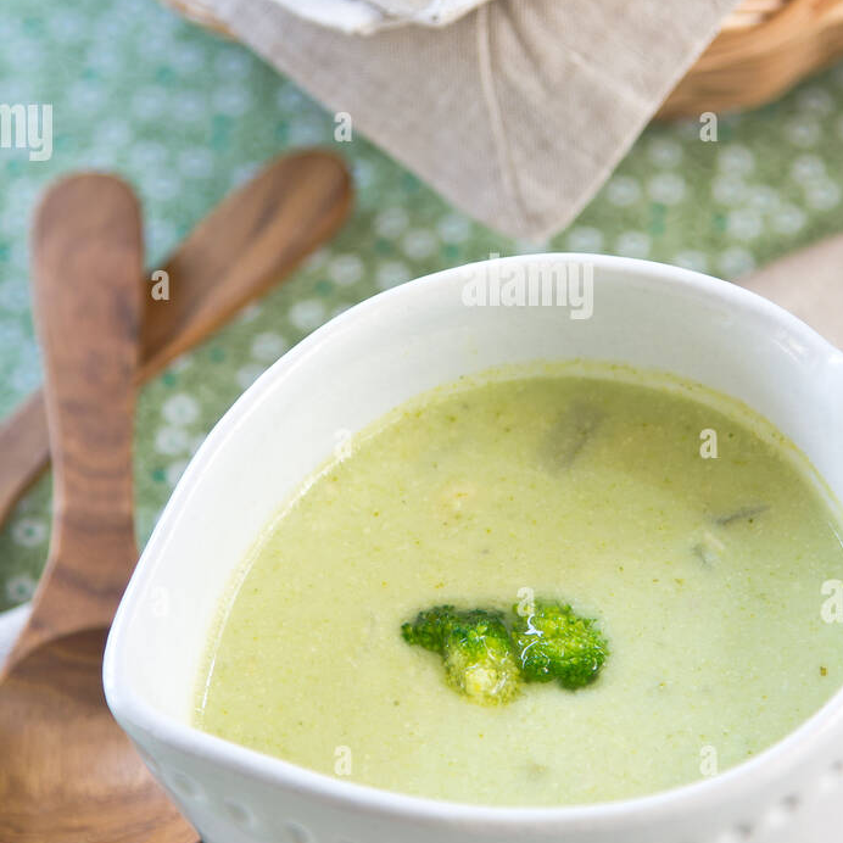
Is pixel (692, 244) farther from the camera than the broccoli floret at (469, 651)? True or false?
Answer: true
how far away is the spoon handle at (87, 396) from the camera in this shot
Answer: 19.8 inches
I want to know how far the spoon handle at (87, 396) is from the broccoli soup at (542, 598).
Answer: 5.8 inches
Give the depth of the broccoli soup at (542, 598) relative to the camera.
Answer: 15.5 inches
